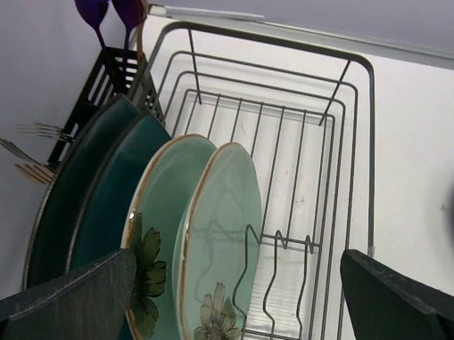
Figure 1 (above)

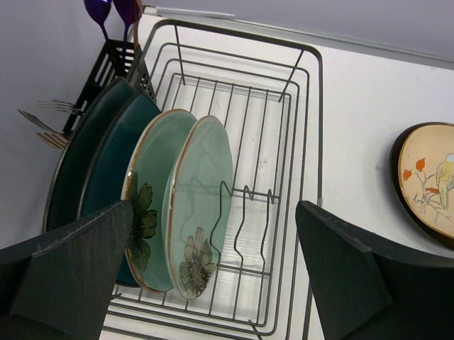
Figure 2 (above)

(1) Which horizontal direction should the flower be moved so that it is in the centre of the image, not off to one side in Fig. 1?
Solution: right
